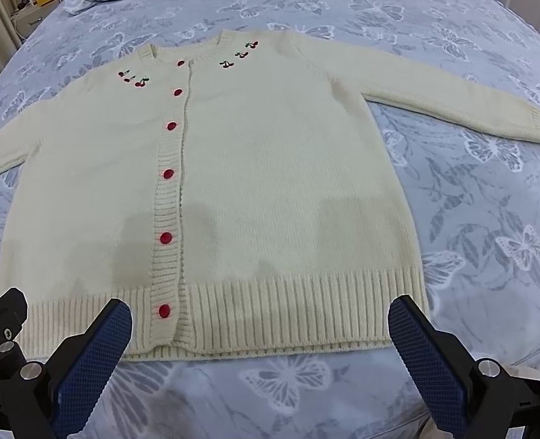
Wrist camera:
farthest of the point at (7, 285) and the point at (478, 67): point at (478, 67)
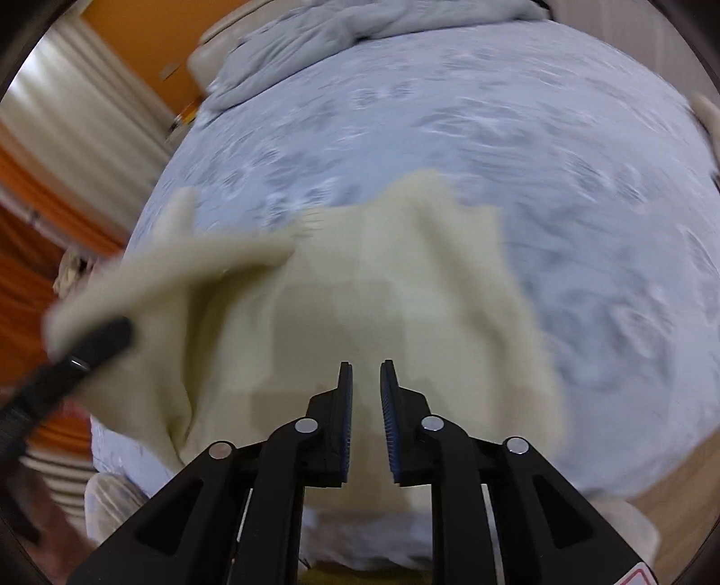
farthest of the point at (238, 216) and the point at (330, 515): point at (238, 216)
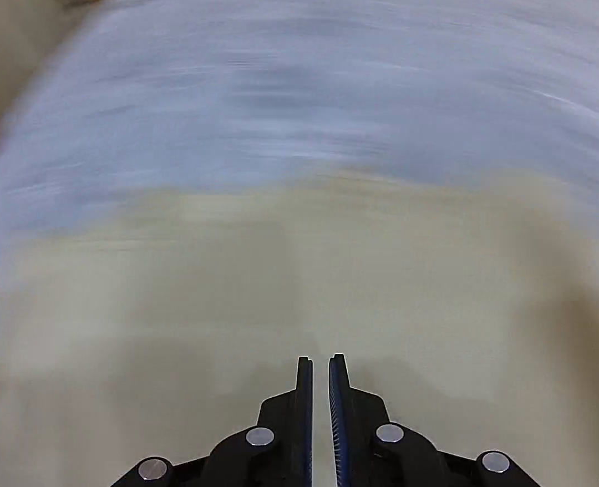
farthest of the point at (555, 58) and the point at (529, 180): point at (555, 58)
